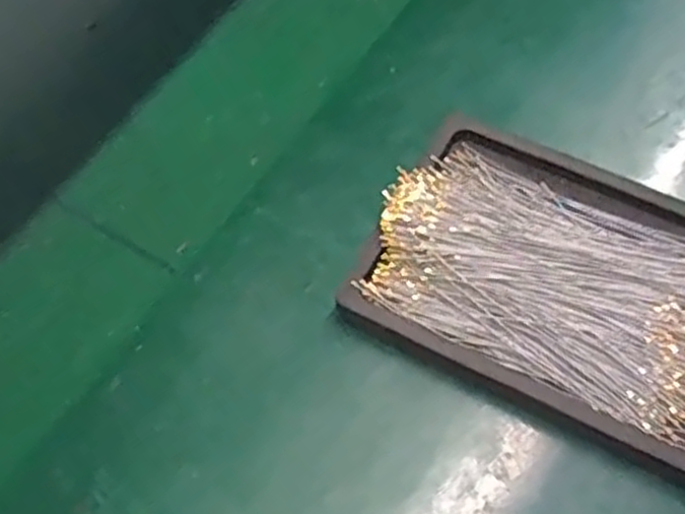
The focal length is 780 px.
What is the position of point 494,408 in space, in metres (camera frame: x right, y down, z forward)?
(0.085, 0.085, 0.422)

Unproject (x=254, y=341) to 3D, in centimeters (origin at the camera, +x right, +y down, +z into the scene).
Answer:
(-5.2, 5.1, 46.1)

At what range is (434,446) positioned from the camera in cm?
41.6

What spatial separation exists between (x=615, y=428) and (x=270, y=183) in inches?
10.48

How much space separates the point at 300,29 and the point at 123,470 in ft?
1.107

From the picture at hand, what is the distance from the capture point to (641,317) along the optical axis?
420 millimetres

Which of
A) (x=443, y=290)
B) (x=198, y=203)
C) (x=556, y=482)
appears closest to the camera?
(x=556, y=482)

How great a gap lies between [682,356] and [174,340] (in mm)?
292

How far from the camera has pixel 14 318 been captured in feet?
1.635

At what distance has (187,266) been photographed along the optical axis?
495 millimetres

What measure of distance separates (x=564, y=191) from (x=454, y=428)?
0.164 m

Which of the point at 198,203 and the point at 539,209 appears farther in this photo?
the point at 198,203

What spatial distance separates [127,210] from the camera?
1.745ft

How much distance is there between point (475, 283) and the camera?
0.440 meters

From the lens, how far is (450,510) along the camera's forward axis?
15.71 inches

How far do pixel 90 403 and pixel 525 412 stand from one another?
0.250 m

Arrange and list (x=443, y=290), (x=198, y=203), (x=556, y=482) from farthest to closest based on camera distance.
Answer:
(x=198, y=203), (x=443, y=290), (x=556, y=482)

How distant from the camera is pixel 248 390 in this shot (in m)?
0.447

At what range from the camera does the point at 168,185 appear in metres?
0.544

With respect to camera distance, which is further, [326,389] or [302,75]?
[302,75]

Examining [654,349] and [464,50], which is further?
[464,50]

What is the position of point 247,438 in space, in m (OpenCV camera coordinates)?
(-0.054, 0.103, 0.433)

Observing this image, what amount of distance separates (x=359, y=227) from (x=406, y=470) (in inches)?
6.27
